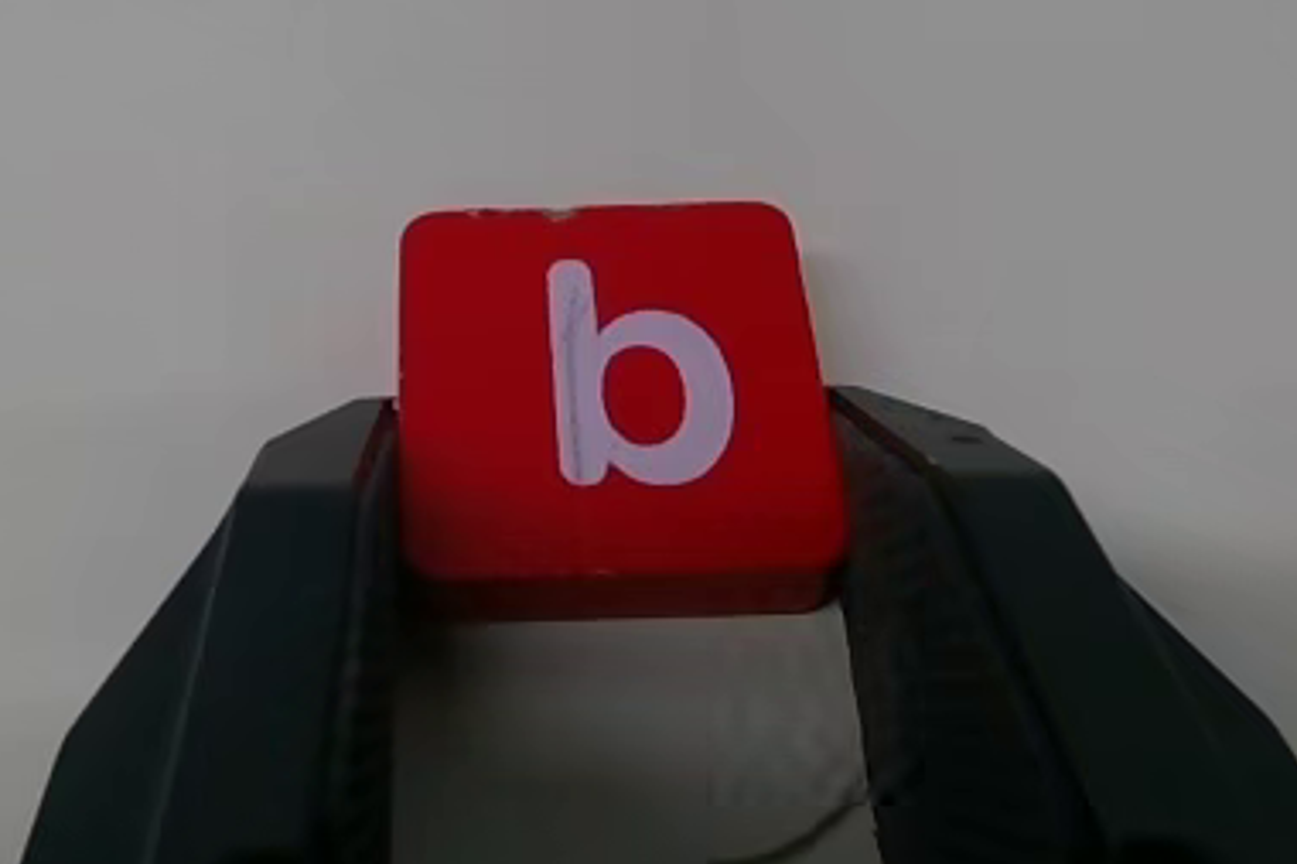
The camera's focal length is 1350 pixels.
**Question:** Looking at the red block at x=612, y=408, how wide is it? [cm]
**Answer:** About 2.9 cm across.

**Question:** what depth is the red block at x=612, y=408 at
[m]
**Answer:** Its depth is about 0.092 m.

